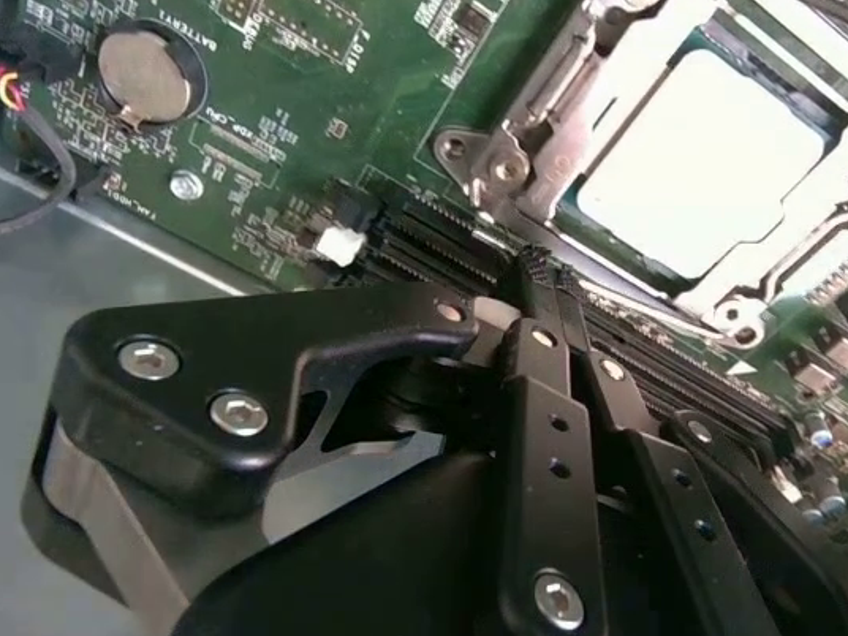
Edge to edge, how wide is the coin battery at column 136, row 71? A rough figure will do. approximately 1 inch
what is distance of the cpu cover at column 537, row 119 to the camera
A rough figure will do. approximately 5 inches
